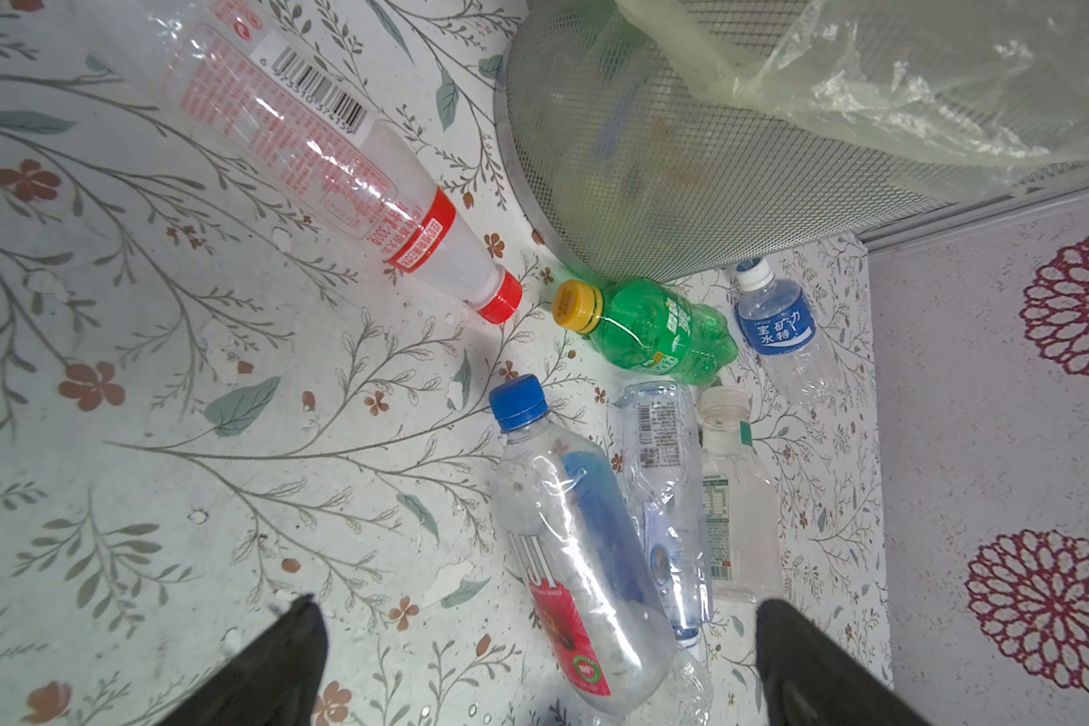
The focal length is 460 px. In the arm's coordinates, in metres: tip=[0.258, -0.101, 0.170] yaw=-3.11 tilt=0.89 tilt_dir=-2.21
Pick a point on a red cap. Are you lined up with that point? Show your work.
Red cap: pixel (497, 311)
Going straight down, the gripper lands at: (347, 530)
Offset right in the image: about 0.068 m
Offset up in the image: about 0.111 m
Image right, in the arm's axes = (cos(yaw), sin(yaw)) = (cos(-3.11), sin(-3.11)) = (-1.000, -0.032)
Image up, in the arm's axes = (-sin(yaw), cos(yaw)) = (0.032, -1.000)
Move = offset right * image right + offset up * image up = 0.068 * (-1.000, -0.032) + 0.111 * (0.032, -1.000) = (-0.064, -0.113) m
New position = tip + move = (0.258, -0.101) + (-0.064, -0.113) = (0.194, -0.214) m
Distance to move = sqrt((-0.064)^2 + (-0.113)^2) = 0.130 m
Lined up (within 0.02 m)? 0.130 >= 0.02, so no
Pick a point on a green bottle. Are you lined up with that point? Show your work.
Green bottle: pixel (655, 334)
Going straight down, the gripper lands at: (347, 530)
Offset right in the image: about 0.175 m
Offset up in the image: about 0.109 m
Image right, in the arm's axes = (cos(yaw), sin(yaw)) = (cos(-3.11), sin(-3.11)) = (-1.000, -0.032)
Image up, in the arm's axes = (-sin(yaw), cos(yaw)) = (0.032, -1.000)
Move = offset right * image right + offset up * image up = 0.175 * (-1.000, -0.032) + 0.109 * (0.032, -1.000) = (-0.172, -0.115) m
New position = tip + move = (0.258, -0.101) + (-0.172, -0.115) = (0.086, -0.216) m
Distance to move = sqrt((-0.172)^2 + (-0.115)^2) = 0.207 m
Lined up (within 0.02 m)? 0.207 >= 0.02, so no
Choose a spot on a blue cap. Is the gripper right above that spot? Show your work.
Blue cap: pixel (519, 405)
Going straight down, the gripper lands at: (347, 530)
Offset right in the image: about 0.072 m
Offset up in the image: about 0.058 m
Image right, in the arm's axes = (cos(yaw), sin(yaw)) = (cos(-3.11), sin(-3.11)) = (-1.000, -0.032)
Image up, in the arm's axes = (-sin(yaw), cos(yaw)) = (0.032, -1.000)
Move = offset right * image right + offset up * image up = 0.072 * (-1.000, -0.032) + 0.058 * (0.032, -1.000) = (-0.070, -0.060) m
New position = tip + move = (0.258, -0.101) + (-0.070, -0.060) = (0.188, -0.161) m
Distance to move = sqrt((-0.070)^2 + (-0.060)^2) = 0.092 m
Lined up (within 0.02 m)? 0.092 >= 0.02, so no
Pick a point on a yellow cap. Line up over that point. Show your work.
Yellow cap: pixel (578, 306)
Going straight down, the gripper lands at: (347, 530)
Offset right in the image: about 0.119 m
Offset up in the image: about 0.120 m
Image right, in the arm's axes = (cos(yaw), sin(yaw)) = (cos(-3.11), sin(-3.11)) = (-1.000, -0.032)
Image up, in the arm's axes = (-sin(yaw), cos(yaw)) = (0.032, -1.000)
Move = offset right * image right + offset up * image up = 0.119 * (-1.000, -0.032) + 0.120 * (0.032, -1.000) = (-0.115, -0.124) m
New position = tip + move = (0.258, -0.101) + (-0.115, -0.124) = (0.143, -0.225) m
Distance to move = sqrt((-0.115)^2 + (-0.124)^2) = 0.169 m
Already lined up (within 0.02 m)? 0.169 >= 0.02, so no
